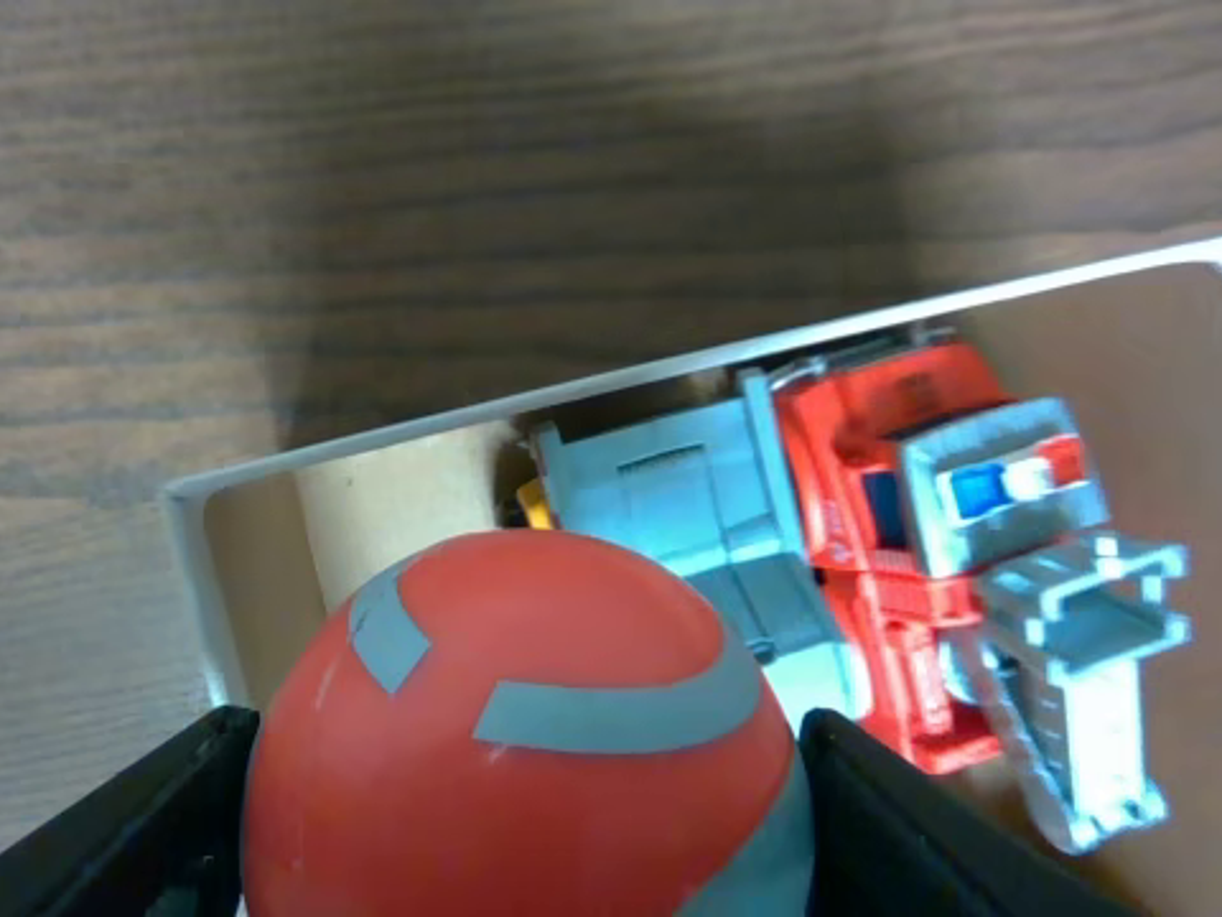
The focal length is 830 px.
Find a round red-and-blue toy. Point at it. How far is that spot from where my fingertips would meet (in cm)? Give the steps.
Where the fingertips would meet: at (511, 752), depth ≈ 9.5 cm
Round red-and-blue toy: at (528, 760), depth ≈ 7.4 cm
Ahead = object depth − fingertip depth = 7.4 − 9.5 = -2.1 cm
Right of the fingertips ≈ 0.2 cm
Down from the fingertips ≈ -0.7 cm
Straight-line distance = √(ahead² + right² + down²) = √((-2.1)² + 0.2² + (-0.7)²) = 2.2 cm
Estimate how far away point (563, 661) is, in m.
0.081
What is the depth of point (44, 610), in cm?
21.1
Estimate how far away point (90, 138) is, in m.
0.209
